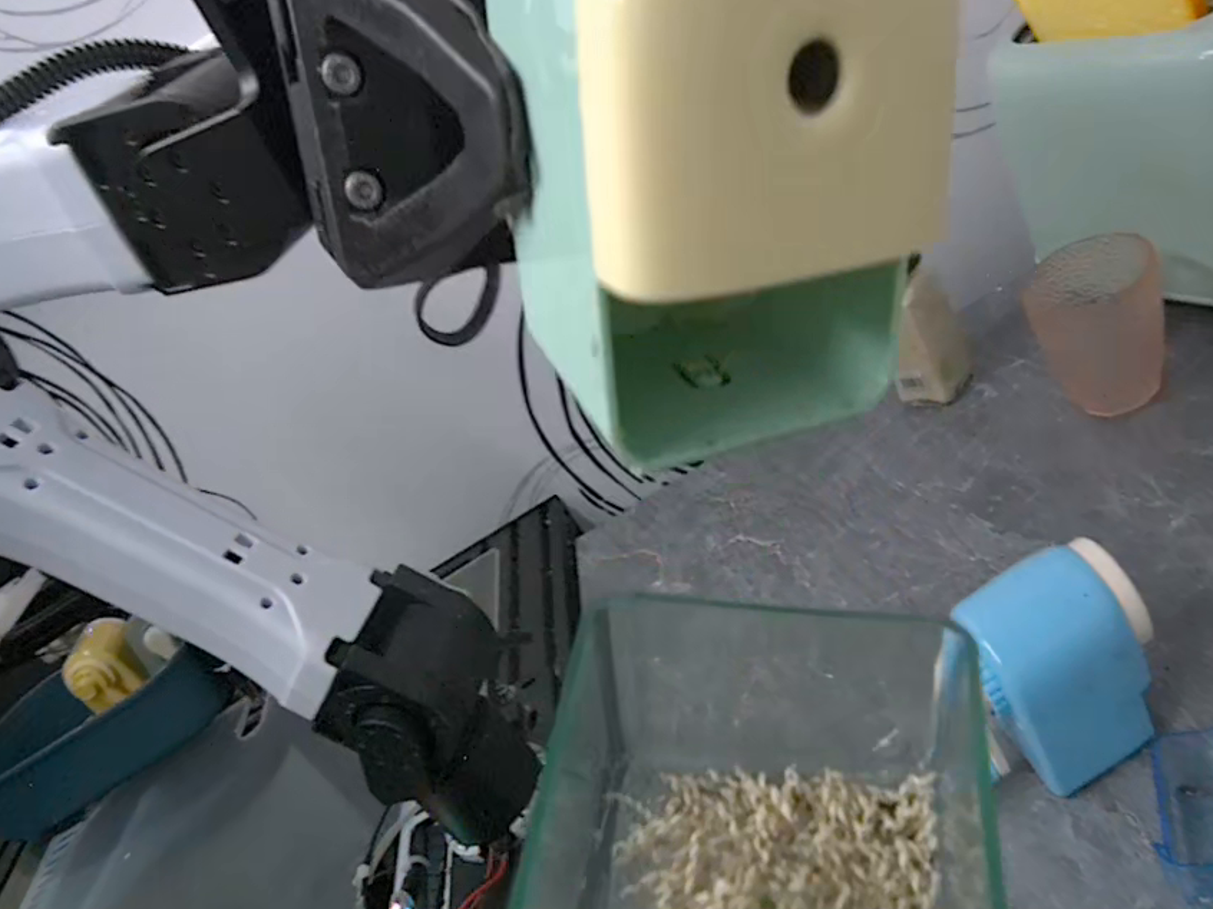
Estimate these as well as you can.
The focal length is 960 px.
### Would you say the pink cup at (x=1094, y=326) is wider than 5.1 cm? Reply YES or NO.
YES.

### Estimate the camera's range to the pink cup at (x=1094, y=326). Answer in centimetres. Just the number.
52.8

